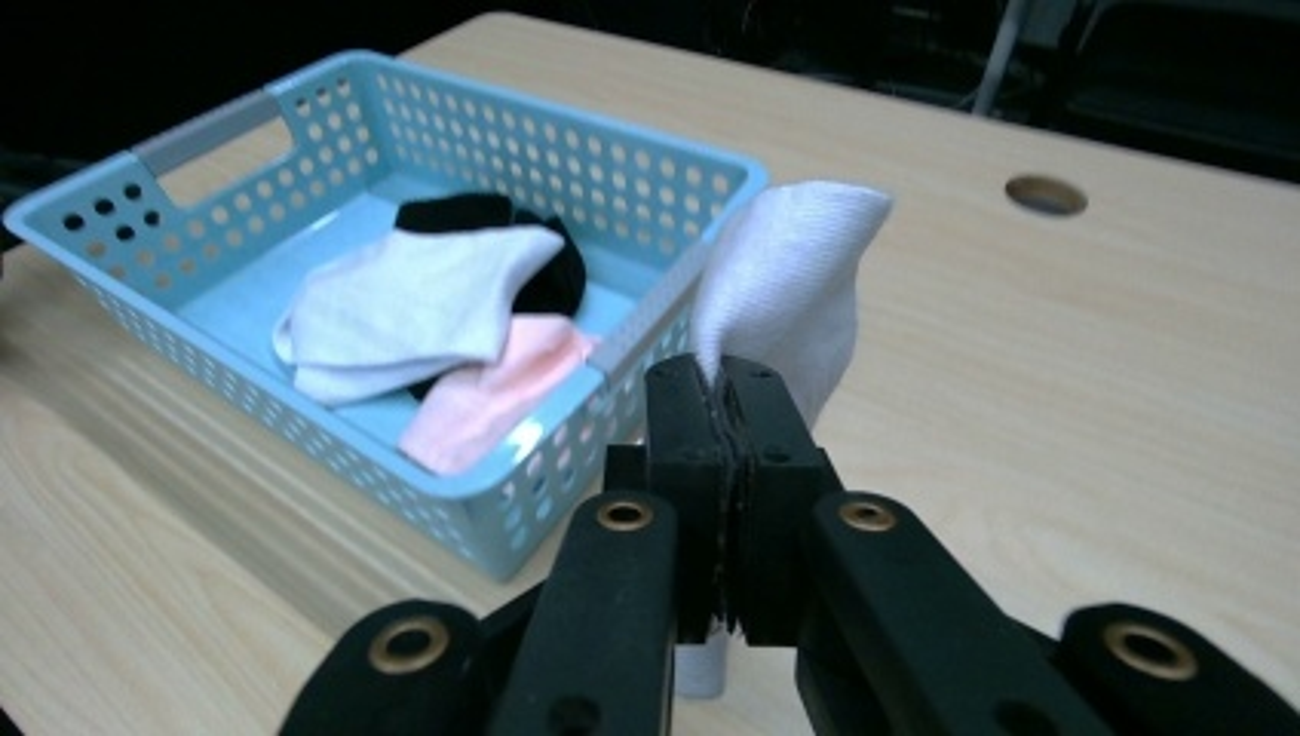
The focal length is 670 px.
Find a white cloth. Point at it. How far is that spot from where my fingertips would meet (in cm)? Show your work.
Where the fingertips would meet: pixel (701, 406), depth ≈ 11.2 cm
White cloth: pixel (400, 311), depth ≈ 32.0 cm
Ahead = object depth - fingertip depth = 32.0 - 11.2 = 20.8 cm
Right of the fingertips ≈ -12.8 cm
Down from the fingertips ≈ -3.3 cm
Distance = sqrt(ahead^2 + right^2 + down^2) = sqrt(20.8^2 + (-12.8)^2 + (-3.3)^2) = 24.6 cm
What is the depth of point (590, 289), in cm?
37.2
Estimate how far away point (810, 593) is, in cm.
7.5
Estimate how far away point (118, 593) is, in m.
0.263
